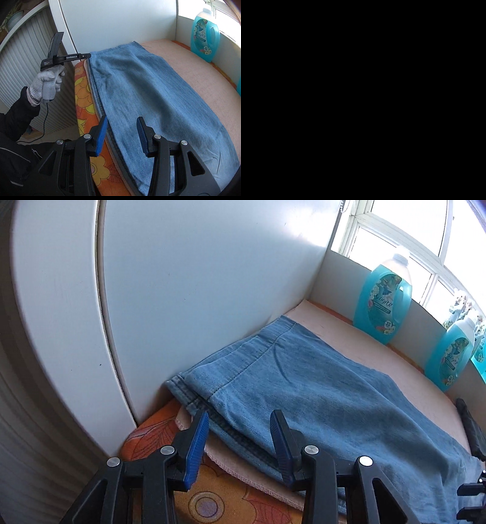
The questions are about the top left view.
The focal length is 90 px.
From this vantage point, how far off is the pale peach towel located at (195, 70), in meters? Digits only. 0.25
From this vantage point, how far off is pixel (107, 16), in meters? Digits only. 0.29
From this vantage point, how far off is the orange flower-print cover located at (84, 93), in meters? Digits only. 0.24
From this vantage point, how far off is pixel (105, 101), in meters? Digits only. 0.21
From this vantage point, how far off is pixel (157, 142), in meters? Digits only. 0.07
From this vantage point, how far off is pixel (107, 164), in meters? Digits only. 0.13
